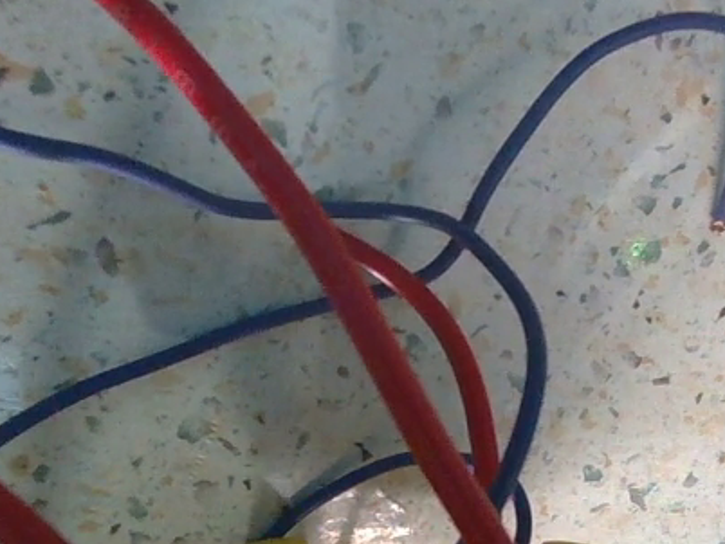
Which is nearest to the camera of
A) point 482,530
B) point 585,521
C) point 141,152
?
point 482,530

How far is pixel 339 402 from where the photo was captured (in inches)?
3.40

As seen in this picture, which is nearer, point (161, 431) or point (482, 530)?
point (482, 530)

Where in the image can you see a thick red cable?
(284, 195)

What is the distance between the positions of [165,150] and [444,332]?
3.6 cm

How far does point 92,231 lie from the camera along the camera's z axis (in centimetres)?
7.2

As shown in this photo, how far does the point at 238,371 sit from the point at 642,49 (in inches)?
2.45

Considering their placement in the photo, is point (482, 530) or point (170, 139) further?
point (170, 139)

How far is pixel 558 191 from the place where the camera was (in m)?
0.088

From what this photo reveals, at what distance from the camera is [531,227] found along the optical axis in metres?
0.088

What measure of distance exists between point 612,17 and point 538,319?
0.037m

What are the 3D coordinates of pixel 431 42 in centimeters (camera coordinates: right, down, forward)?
(0.8, -2.5, 7.7)

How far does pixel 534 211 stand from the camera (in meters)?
0.087

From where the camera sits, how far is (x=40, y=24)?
6.6 centimetres

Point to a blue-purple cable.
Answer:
(534, 371)

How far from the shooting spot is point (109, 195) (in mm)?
72

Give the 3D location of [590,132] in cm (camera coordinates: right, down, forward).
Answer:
(2.8, -1.7, 8.7)

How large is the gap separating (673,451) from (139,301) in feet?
0.278

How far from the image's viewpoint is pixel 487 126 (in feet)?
0.269
